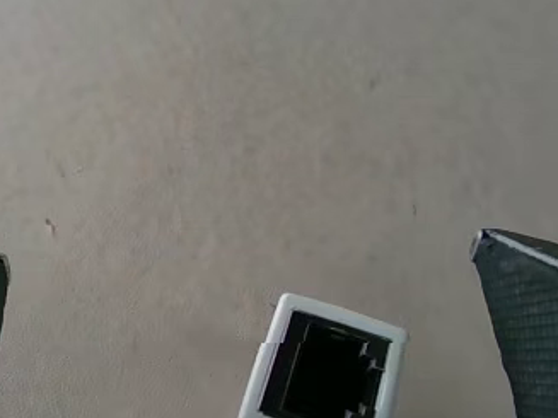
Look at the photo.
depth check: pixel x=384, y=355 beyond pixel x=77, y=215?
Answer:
no
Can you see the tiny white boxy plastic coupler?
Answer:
yes
